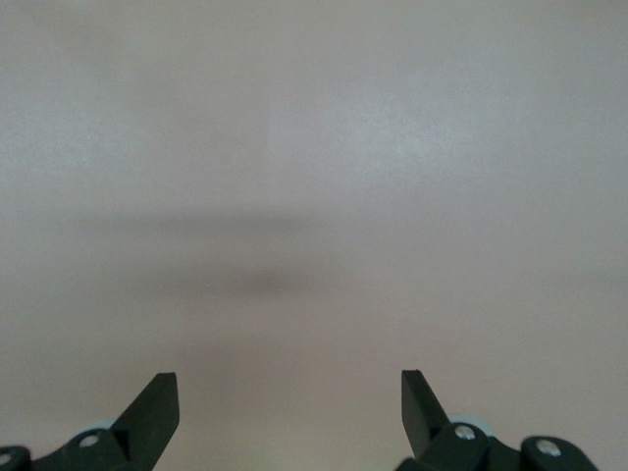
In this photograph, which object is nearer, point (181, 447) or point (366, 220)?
point (366, 220)

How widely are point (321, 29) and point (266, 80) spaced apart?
107 millimetres

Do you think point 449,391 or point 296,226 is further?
point 449,391

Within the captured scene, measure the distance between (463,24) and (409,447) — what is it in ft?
2.246

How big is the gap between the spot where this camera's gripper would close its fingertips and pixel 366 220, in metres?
0.445

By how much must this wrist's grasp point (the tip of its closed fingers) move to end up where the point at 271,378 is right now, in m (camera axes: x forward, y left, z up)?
(0.485, 0.066, -0.182)

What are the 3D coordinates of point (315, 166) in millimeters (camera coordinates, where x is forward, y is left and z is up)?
(579, 1, 108)

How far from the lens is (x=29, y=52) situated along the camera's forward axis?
1.859 feet

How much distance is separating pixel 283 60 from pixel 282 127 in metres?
0.095

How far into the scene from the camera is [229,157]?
584 millimetres

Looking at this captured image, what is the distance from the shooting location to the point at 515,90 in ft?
1.795

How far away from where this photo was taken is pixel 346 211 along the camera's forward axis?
590 millimetres

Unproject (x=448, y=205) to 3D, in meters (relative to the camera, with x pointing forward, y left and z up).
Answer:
(0.581, -0.203, 0.048)

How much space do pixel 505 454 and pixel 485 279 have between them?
0.543m

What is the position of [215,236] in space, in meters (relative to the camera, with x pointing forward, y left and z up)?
(0.608, 0.162, 0.000)

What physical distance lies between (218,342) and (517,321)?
494 mm

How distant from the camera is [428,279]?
603mm

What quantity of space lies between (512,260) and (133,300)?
618 mm

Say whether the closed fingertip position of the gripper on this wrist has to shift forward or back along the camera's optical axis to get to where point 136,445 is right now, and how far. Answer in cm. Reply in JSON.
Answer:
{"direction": "back", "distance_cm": 4.7}

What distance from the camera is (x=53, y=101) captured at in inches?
22.77

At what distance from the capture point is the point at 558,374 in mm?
622

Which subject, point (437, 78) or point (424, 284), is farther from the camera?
point (424, 284)

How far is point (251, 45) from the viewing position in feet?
1.810

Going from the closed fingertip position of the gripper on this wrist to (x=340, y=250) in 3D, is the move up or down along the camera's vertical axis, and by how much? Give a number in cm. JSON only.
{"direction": "up", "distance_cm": 3.8}

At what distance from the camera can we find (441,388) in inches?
25.04
